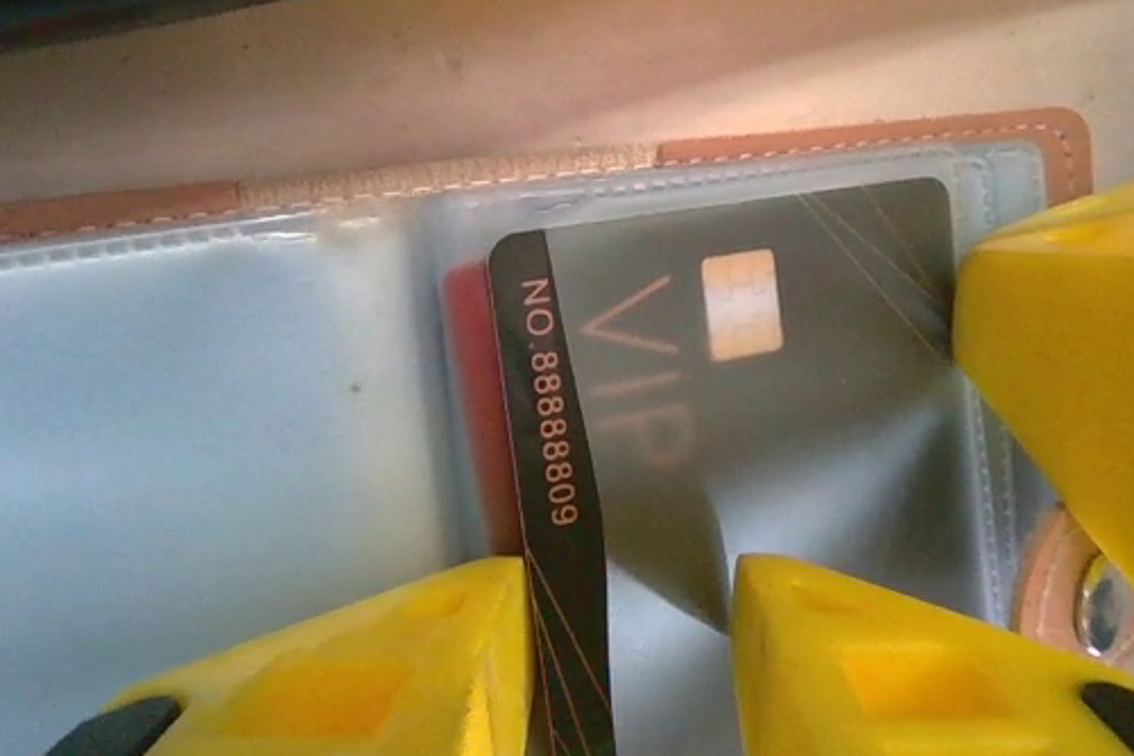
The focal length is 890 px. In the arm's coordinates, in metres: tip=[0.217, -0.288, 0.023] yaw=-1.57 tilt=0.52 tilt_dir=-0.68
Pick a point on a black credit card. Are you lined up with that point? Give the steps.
Black credit card: pixel (793, 315)
Going straight down, the gripper lands at: (627, 599)
Offset right in the picture ≈ 0.019 m
Offset up in the picture ≈ 0.029 m
Picture right, in the arm's axes = (cos(yaw), sin(yaw)) = (cos(-1.57), sin(-1.57)) = (0.001, -1.000)
Picture up, in the arm's axes = (-sin(yaw), cos(yaw)) = (1.000, 0.001)
Move = offset right × picture right + offset up × picture up = 0.019 × (0.001, -1.000) + 0.029 × (1.000, 0.001) = (0.029, -0.019) m
Target = tip + move = (0.217, -0.288) + (0.029, -0.019) = (0.246, -0.307) m
Length of the move = √(0.029² + (-0.019)²) = 0.035 m
Lined up (within 0.02 m)? 0.035 ≥ 0.02, so no
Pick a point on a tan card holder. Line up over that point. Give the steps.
Tan card holder: pixel (159, 406)
Going straight down, the gripper lands at: (627, 599)
Offset right in the picture ≈ -0.044 m
Offset up in the picture ≈ 0.023 m
Picture right, in the arm's axes = (cos(yaw), sin(yaw)) = (cos(-1.57), sin(-1.57)) = (0.001, -1.000)
Picture up, in the arm's axes = (-sin(yaw), cos(yaw)) = (1.000, 0.001)
Move = offset right × picture right + offset up × picture up = -0.044 × (0.001, -1.000) + 0.023 × (1.000, 0.001) = (0.023, 0.044) m
Target = tip + move = (0.217, -0.288) + (0.023, 0.044) = (0.240, -0.244) m
Length of the move = √(0.023² + 0.044²) = 0.050 m
Lined up to begin with (within 0.02 m)? 0.050 ≥ 0.02, so no
